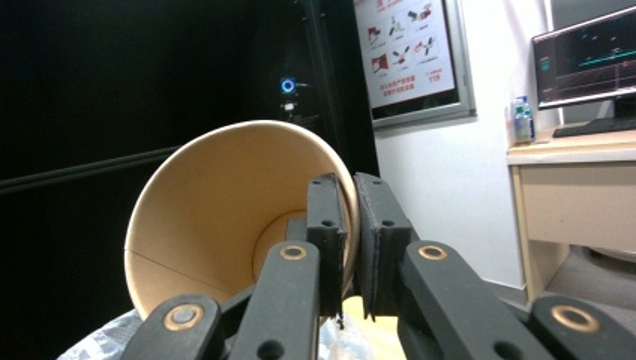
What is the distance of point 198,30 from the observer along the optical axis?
1.343 meters

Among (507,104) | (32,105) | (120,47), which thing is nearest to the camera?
(32,105)

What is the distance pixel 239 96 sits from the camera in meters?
1.474

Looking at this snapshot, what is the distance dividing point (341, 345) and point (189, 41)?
1.392m

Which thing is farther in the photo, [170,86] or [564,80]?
[564,80]

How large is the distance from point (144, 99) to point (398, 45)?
46.32 inches

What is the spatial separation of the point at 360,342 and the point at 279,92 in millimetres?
1471

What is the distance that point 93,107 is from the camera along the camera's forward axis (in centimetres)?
112.5

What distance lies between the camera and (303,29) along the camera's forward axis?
5.423 feet

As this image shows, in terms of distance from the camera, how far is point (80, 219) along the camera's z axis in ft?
3.636

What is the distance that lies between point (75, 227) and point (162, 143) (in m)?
0.412

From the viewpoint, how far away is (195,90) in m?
1.350

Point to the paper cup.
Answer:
[225, 218]

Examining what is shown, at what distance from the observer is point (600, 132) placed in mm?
1317

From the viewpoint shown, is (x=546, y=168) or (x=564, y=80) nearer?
(x=546, y=168)

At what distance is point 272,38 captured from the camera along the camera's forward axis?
1.557 m

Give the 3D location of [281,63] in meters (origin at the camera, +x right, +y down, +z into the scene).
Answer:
(-0.176, -0.569, 1.596)

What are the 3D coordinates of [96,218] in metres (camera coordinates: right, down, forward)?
(-0.776, 0.136, 1.140)
